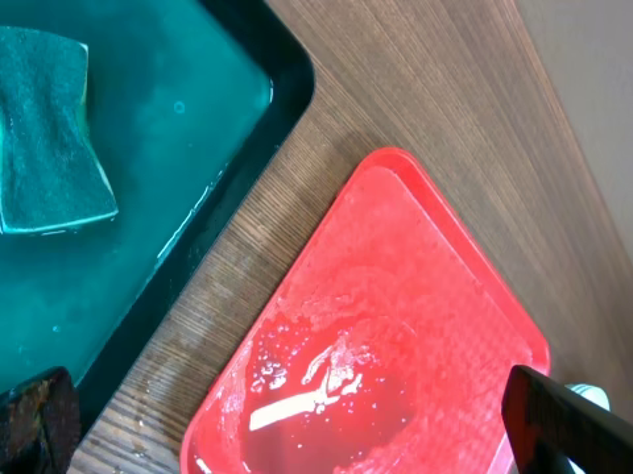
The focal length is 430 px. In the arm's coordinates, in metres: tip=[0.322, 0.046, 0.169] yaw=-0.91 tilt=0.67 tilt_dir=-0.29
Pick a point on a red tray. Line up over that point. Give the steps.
Red tray: pixel (359, 387)
Spot straight below the gripper: (119, 273)
Error right in the image ≈ 0.191 m
Error up in the image ≈ -0.114 m
Image right, in the arm's axes = (cos(yaw), sin(yaw)) = (cos(-0.91), sin(-0.91)) = (0.614, -0.790)
Image up, in the arm's axes = (-sin(yaw), cos(yaw)) = (0.790, 0.614)
Move = error right × image right + error up × image up = 0.191 × (0.614, -0.790) + (-0.114) × (0.790, 0.614) = (0.027, -0.221) m
New position = tip + move = (0.322, 0.046) + (0.027, -0.221) = (0.349, -0.175) m
Distance to move = √(0.027² + (-0.221)²) = 0.223 m
Lined up before the move (within 0.02 m)? 0.223 ≥ 0.02, so no
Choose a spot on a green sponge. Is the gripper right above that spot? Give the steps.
Green sponge: pixel (24, 65)
Spot straight below the gripper: (119, 273)
Error right in the image ≈ -0.045 m
Error up in the image ≈ 0.101 m
Image right, in the arm's axes = (cos(yaw), sin(yaw)) = (cos(-0.91), sin(-0.91)) = (0.614, -0.790)
Image up, in the arm's axes = (-sin(yaw), cos(yaw)) = (0.790, 0.614)
Move = error right × image right + error up × image up = -0.045 × (0.614, -0.790) + 0.101 × (0.790, 0.614) = (0.052, 0.098) m
New position = tip + move = (0.322, 0.046) + (0.052, 0.098) = (0.374, 0.144) m
Distance to move = √(0.052² + 0.098²) = 0.111 m
Lined up (within 0.02 m)? 0.111 ≥ 0.02, so no
